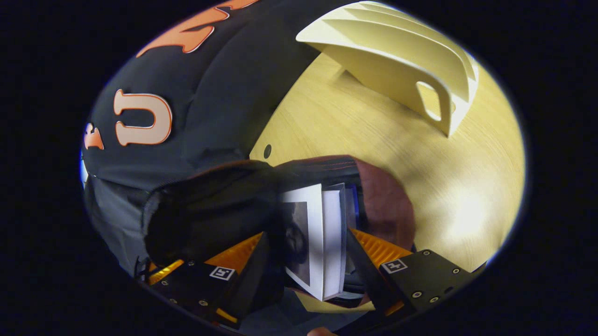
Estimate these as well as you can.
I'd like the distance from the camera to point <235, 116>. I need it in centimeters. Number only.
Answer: 46.1
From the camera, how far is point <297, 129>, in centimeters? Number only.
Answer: 39.4
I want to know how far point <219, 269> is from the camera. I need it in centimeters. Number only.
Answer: 6.7
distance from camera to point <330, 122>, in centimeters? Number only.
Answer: 30.4
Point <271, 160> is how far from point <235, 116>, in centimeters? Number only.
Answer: 22.5
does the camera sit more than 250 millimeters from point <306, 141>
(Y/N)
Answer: Y
